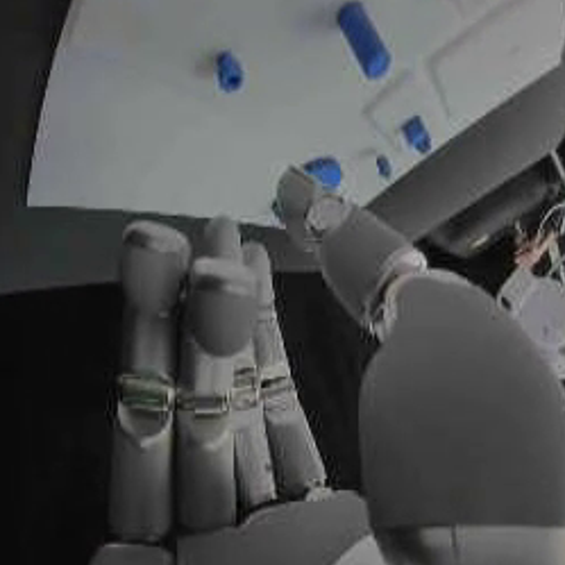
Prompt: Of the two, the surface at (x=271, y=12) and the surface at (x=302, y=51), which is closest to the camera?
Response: surface at (x=271, y=12)

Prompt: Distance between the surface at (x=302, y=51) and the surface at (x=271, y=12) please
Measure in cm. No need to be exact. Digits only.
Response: 4

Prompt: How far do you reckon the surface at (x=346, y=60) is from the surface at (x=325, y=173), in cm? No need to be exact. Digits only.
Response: 11

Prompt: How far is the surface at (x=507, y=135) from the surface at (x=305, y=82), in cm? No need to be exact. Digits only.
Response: 40

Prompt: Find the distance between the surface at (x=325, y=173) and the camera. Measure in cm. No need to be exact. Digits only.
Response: 29

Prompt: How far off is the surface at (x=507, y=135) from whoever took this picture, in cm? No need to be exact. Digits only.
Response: 39

